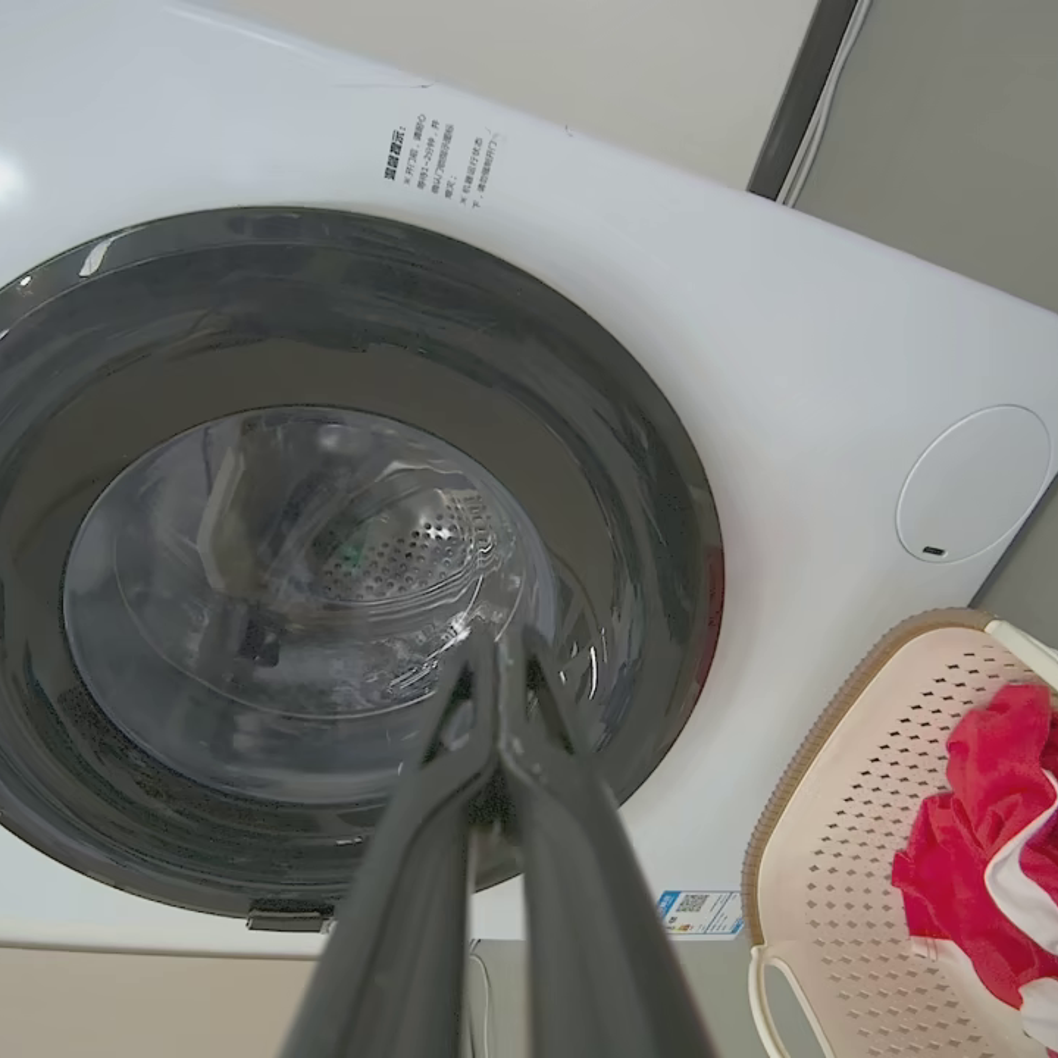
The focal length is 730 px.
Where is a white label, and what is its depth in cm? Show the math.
Location: (443, 152)
Edge pixels: (388, 143), (493, 173)
Apparent size = √((493 - 388)² + (173 - 143)²) = 109 px
Real size ≈ 4.7 cm
Distance from the camera = focal length · real size / apparent size = 730 · 4.7 / 109 = 31.5 cm
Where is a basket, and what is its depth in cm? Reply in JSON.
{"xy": [894, 1004], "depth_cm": 47.3}
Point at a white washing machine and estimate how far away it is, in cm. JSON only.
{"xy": [202, 369], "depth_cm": 34.0}
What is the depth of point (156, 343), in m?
0.329
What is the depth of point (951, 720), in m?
0.436
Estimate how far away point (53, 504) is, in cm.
36.8
